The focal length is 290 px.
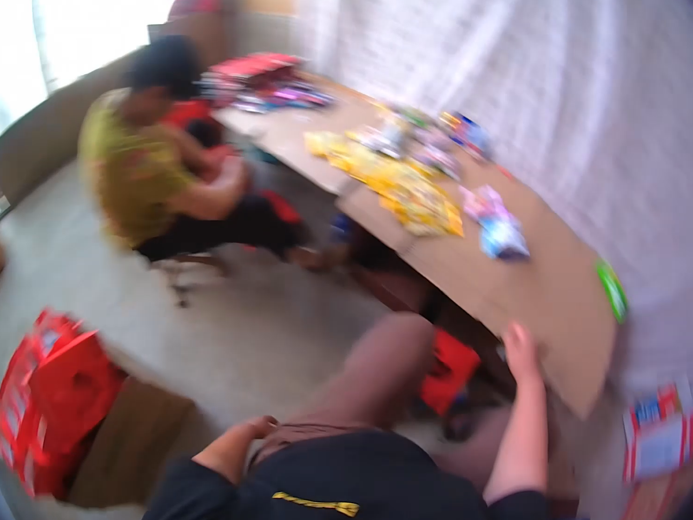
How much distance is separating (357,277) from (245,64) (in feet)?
3.903

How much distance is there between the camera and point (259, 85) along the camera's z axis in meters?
1.095

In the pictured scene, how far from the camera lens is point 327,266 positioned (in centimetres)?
110.6

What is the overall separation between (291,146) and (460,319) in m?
0.869

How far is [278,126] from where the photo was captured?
0.993 metres

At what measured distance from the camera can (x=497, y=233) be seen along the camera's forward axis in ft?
2.408

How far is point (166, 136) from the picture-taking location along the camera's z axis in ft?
2.255

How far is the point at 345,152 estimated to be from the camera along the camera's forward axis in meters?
0.903

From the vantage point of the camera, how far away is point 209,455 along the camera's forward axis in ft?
1.211

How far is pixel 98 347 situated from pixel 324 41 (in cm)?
157.3

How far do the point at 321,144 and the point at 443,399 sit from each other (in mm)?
947

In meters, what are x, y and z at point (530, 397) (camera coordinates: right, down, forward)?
(0.348, 0.263, 0.413)

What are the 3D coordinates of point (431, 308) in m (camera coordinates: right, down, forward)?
(0.315, 0.180, 1.019)

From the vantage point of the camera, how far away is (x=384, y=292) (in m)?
1.072

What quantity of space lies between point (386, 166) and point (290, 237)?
409 millimetres

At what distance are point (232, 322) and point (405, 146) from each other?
0.913m

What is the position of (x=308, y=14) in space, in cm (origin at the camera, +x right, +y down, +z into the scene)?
(-17.7, -125.6, 105.7)

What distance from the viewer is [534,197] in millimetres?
905
